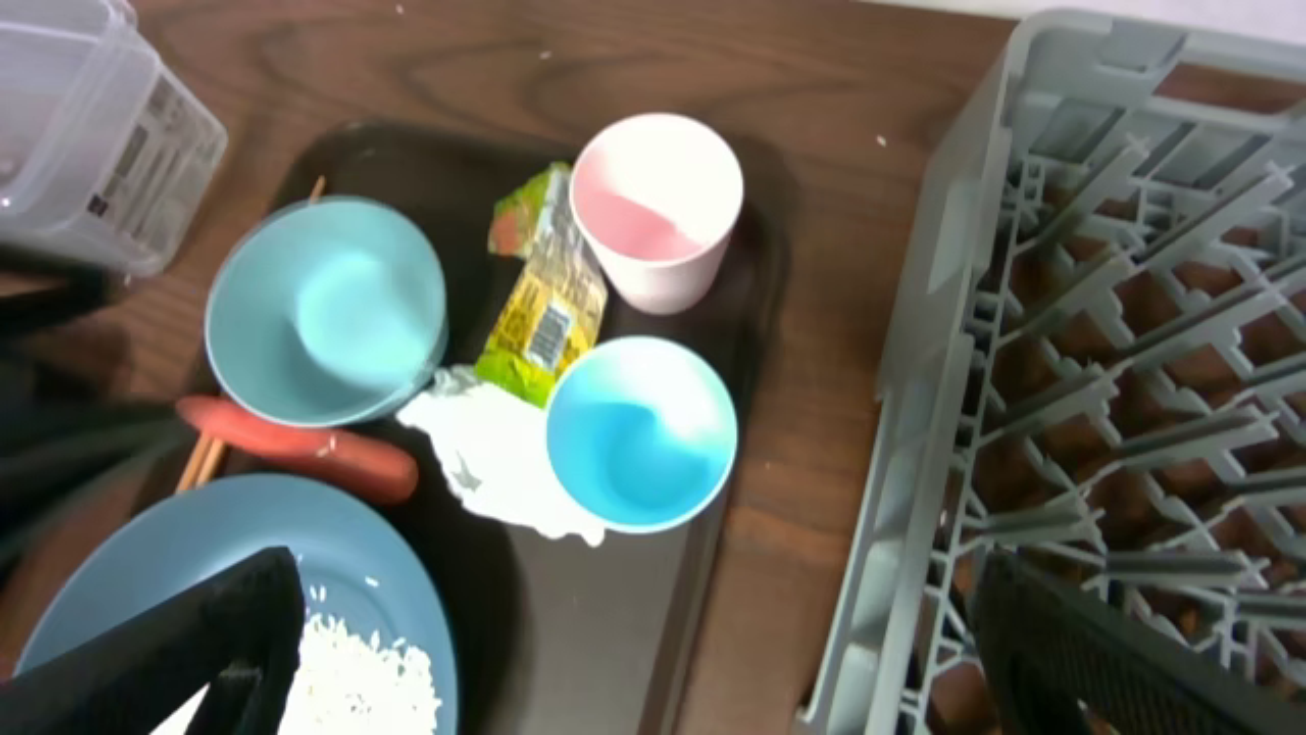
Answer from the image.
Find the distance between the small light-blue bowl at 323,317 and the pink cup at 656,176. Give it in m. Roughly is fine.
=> Roughly 0.20 meters
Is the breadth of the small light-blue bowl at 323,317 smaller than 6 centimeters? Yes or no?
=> No
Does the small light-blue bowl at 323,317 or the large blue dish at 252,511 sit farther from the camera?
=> The small light-blue bowl
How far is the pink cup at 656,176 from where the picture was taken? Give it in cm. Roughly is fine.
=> Roughly 32 centimeters
